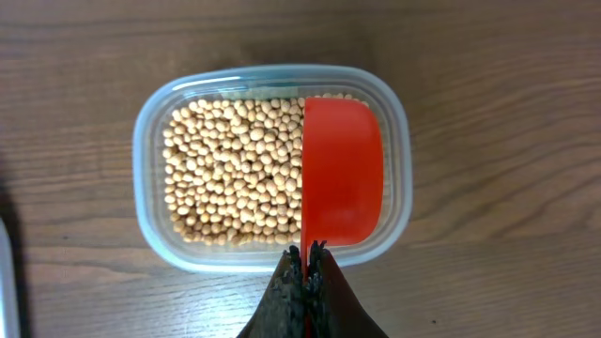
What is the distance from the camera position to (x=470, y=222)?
0.250 meters

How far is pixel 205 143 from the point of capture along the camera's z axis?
19.3 cm

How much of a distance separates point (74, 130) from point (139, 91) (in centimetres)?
6.1

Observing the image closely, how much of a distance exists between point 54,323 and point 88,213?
0.305 ft

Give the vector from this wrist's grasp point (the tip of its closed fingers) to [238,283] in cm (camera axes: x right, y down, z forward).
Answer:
(-4.8, 5.9, 15.2)

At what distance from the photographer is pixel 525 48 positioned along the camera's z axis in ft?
0.825

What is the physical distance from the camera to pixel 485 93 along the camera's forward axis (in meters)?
0.251

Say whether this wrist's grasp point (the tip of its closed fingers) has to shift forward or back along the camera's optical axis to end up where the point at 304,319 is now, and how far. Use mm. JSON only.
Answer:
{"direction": "back", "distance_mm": 32}

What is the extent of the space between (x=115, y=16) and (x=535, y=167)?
367 millimetres

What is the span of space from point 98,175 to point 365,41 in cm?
24.3

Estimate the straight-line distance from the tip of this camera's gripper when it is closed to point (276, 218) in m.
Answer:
0.101

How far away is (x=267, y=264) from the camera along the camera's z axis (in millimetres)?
177

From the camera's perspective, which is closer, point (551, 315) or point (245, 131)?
point (245, 131)

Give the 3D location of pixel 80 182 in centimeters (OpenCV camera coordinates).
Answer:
(-17.6, 1.2, 24.5)

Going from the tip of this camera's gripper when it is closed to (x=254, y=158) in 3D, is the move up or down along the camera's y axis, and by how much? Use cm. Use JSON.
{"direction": "up", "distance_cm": 4.1}

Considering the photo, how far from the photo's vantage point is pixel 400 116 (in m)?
0.178

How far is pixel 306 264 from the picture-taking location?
87 mm

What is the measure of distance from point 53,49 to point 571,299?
0.472 meters

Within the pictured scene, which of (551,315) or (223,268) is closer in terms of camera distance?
(223,268)

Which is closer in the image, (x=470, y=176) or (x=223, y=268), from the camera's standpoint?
(x=223, y=268)

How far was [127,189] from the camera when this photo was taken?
0.245m

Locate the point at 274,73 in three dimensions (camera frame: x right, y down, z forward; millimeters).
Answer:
(-13, -55, 178)

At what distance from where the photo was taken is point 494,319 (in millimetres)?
250

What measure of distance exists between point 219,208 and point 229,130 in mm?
50

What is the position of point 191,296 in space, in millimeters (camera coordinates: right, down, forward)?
(-87, 105, 246)
